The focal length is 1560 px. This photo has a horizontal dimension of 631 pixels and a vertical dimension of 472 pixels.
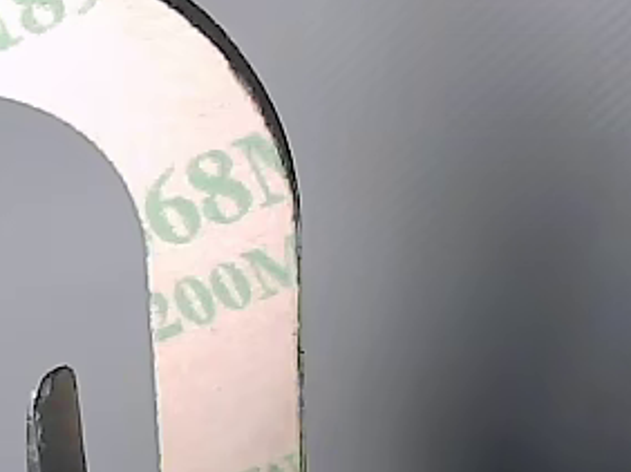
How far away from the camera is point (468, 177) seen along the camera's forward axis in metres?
0.160

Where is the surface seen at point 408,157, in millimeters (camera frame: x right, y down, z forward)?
(10, -8, 161)

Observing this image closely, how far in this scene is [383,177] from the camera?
16.2 cm

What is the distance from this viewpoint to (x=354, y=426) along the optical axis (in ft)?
0.567

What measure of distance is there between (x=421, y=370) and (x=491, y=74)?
0.112 feet

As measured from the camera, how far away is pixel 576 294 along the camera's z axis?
161 mm

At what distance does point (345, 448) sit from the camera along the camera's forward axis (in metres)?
0.174

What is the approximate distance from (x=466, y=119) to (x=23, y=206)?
0.169 ft

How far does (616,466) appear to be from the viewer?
0.167 m

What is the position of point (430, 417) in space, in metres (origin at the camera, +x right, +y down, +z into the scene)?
(0.013, 0.020, 0.170)

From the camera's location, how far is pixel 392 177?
16.2 cm

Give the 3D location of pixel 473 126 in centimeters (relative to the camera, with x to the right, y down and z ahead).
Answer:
(1.6, -1.1, 15.8)

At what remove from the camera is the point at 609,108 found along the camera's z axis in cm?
15.4

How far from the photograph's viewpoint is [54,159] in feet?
0.558
